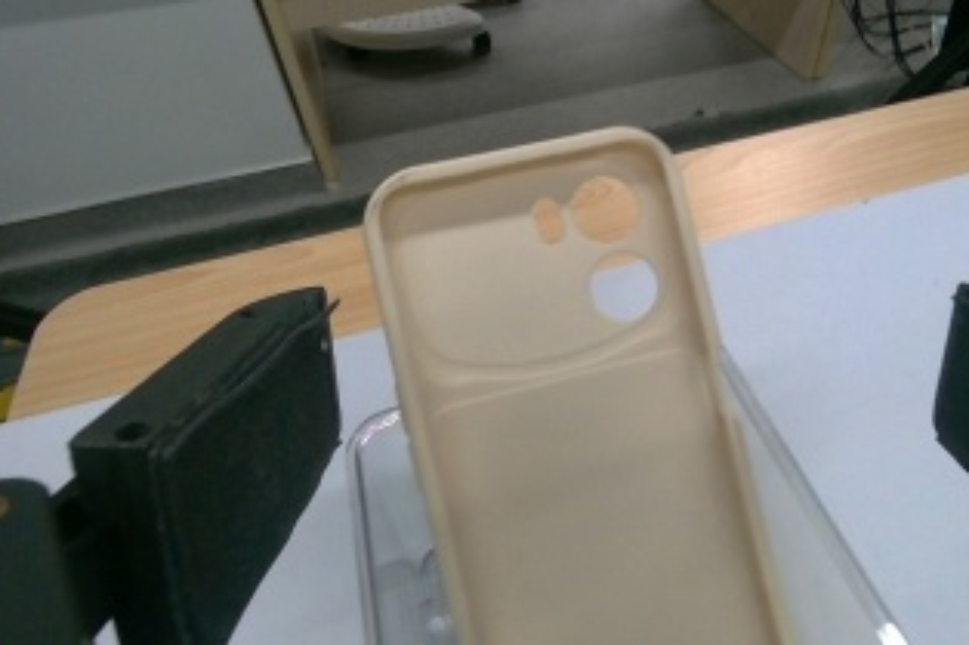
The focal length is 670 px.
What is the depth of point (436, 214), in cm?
17.2
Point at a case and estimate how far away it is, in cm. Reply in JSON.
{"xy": [572, 415], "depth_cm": 17.3}
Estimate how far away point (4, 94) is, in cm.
109.2
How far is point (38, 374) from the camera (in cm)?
30.3
